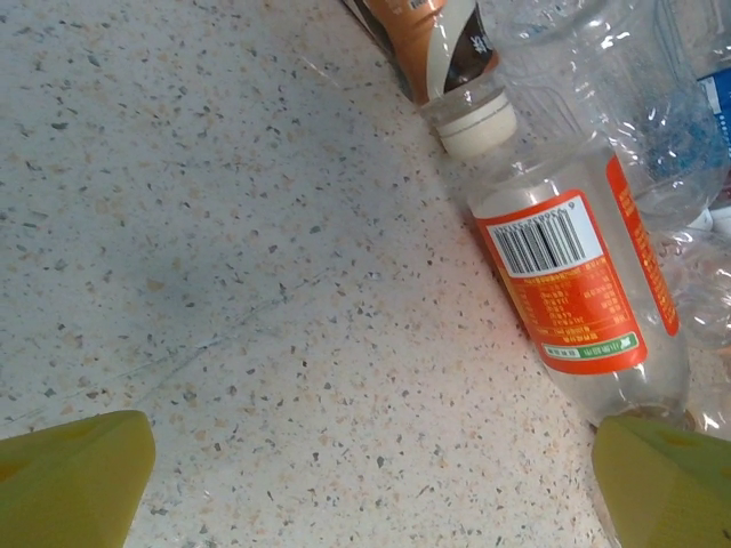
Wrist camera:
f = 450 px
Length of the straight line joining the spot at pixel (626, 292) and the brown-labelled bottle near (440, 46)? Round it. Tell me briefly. 0.12 metres or so.
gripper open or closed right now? Open
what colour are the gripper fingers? The gripper fingers are yellow-green.
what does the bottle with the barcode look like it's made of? It looks like clear plastic.
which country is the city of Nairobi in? Kenya
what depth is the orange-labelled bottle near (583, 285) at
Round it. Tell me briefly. Close to 0.16 metres.
